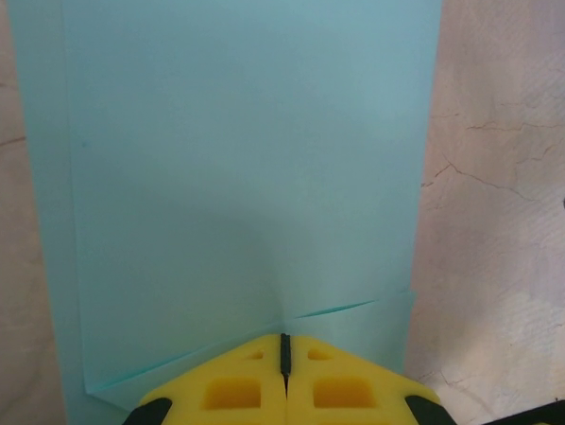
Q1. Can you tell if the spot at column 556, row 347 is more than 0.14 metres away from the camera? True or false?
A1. True.

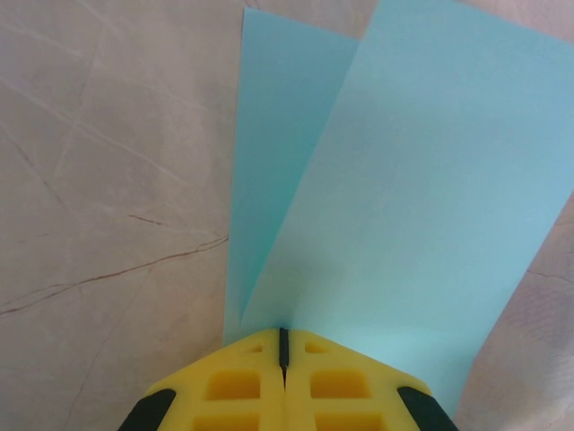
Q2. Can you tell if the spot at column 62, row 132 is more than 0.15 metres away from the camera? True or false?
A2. False.

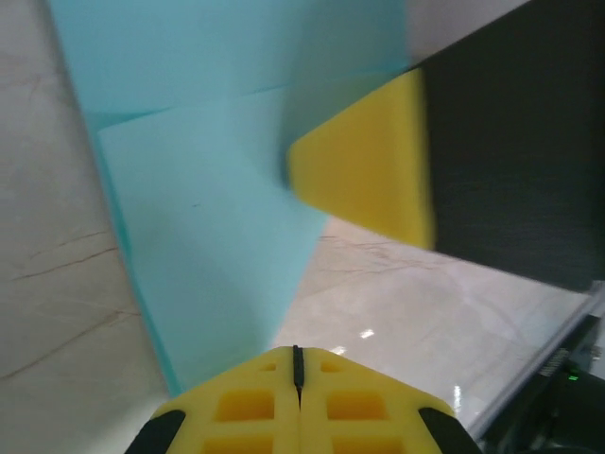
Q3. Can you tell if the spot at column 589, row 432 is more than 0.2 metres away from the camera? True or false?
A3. True.

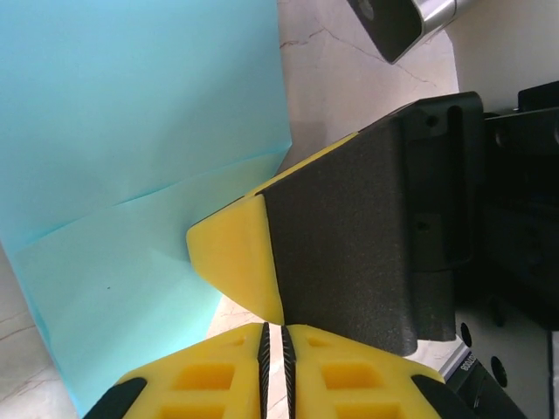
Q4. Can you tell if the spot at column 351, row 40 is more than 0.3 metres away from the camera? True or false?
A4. False.

